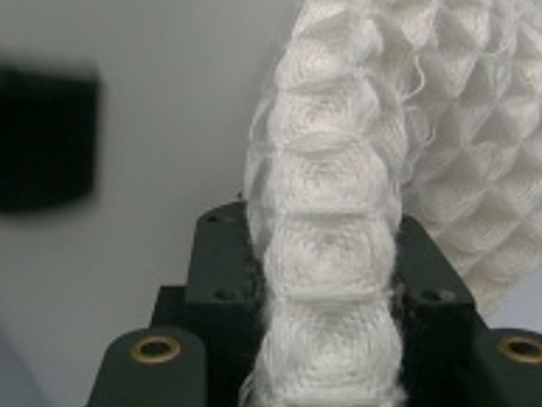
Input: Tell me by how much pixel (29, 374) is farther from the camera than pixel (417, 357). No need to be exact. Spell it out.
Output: Eleven centimetres
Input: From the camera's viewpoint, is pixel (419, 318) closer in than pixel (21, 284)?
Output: Yes
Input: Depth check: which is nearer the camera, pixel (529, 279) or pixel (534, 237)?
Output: Pixel (534, 237)
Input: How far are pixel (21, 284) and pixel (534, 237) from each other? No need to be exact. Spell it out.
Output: Twelve centimetres
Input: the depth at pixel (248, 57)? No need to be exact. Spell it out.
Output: Thirteen centimetres
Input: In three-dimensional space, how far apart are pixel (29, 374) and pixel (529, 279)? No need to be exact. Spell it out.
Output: Seventeen centimetres
